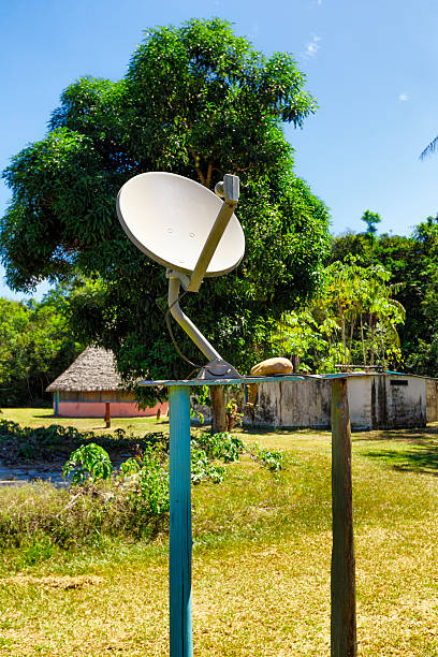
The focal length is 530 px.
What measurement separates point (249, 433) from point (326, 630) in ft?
55.5

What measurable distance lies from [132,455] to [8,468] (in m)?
2.82

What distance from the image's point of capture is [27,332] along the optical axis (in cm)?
4284

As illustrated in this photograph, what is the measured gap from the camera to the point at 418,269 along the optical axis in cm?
3409

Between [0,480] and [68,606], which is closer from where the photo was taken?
[68,606]

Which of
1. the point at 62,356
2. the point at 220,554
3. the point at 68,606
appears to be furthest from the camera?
the point at 62,356

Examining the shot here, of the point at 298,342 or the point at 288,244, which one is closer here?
the point at 288,244

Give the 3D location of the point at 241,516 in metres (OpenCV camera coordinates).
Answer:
(0.32, 2.75, 7.78)

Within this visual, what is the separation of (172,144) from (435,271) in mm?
17582

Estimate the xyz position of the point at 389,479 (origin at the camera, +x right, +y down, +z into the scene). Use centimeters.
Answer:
(348, 308, 1091)

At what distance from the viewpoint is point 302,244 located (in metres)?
12.9

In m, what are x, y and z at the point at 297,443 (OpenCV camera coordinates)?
(2.50, 3.66, 16.94)

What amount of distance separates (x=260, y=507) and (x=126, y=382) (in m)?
6.45

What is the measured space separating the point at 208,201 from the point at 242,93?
843 cm

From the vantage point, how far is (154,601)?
5.05 meters

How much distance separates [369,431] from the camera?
21531mm

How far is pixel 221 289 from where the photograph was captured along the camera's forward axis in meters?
11.8

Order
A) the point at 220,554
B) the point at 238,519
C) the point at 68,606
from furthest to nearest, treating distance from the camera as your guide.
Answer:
the point at 238,519 → the point at 220,554 → the point at 68,606

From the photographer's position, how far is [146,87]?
38.7 feet

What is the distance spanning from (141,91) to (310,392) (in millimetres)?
15279

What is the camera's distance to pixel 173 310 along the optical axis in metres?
4.08

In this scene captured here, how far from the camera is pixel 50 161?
11570mm

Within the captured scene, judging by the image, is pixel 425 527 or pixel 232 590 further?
pixel 425 527
